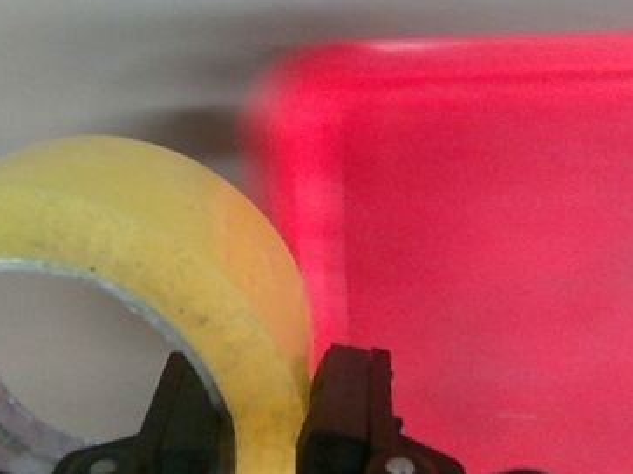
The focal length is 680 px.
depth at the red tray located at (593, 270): 0.307 m
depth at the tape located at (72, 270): 0.121 m
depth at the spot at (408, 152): 0.282 m
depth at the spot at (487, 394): 0.330 m
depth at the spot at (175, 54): 0.265 m
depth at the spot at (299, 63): 0.267 m
